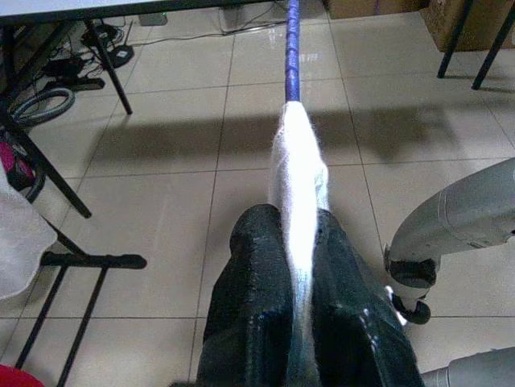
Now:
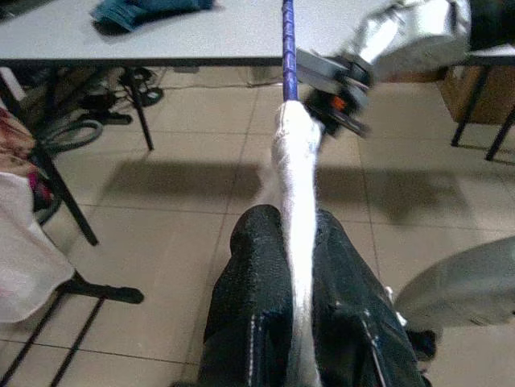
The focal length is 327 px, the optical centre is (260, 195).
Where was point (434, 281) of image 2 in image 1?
[434, 212]
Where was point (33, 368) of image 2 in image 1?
[49, 339]
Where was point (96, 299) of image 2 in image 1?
[100, 269]
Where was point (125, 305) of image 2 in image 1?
[130, 272]
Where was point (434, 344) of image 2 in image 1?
[434, 271]
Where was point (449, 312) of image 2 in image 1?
[449, 239]
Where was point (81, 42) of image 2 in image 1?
out of view
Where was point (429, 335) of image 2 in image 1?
[429, 264]
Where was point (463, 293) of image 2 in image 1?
[463, 219]
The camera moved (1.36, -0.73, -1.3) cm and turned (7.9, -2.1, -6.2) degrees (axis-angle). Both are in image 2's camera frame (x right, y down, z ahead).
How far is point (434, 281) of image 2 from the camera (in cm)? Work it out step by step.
Same point in image 1: (434, 212)
Lens distortion: small
Corrected for the turn = (434, 212) rotated by (-7.9, 2.1, 6.2) degrees = (448, 279)
Parallax in x = 448 - 434 = 14 px
Pixels from centre = 448 - 260 = 188 px
Depth = (focal length * move right - pixels from centre * move ahead) / parallax = (327 * 1.36 - 188 * (-1.3)) / 14 = (444.72 - (-244.4)) / 14 = 689.12 / 14 = 49.2 cm
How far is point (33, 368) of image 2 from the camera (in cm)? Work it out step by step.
Same point in image 1: (49, 339)
Lens distortion: small
Corrected for the turn = (49, 339) rotated by (-7.9, 2.1, 6.2) degrees = (35, 367)
Parallax in x = 35 - 33 = 2 px, too small to triangulate
Depth by eye ~ 88.4 cm
